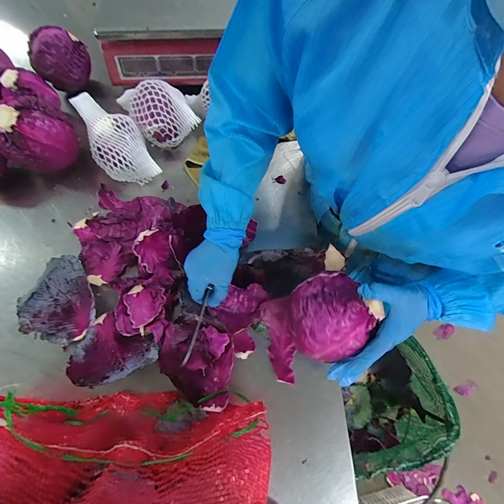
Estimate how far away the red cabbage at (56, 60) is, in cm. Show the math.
Endpoints: (59, 27), (59, 90)
Physical size ≈ 12.6 cm
Size in pixels = 90 - 27 = 63 px
Focal length ≈ 280 px
Depth = focal length × physical size / size in pixels = 280 × 12.6 / 63 = 56.0 cm
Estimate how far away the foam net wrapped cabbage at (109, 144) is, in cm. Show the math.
Endpoints: (87, 92), (136, 183)
Physical size ≈ 19.1 cm
Size in pixels = √((136 - 87)² + (183 - 92)²) = 103 px
Depth = focal length × physical size / size in pixels = 280 × 19.1 / 103 = 51.9 cm
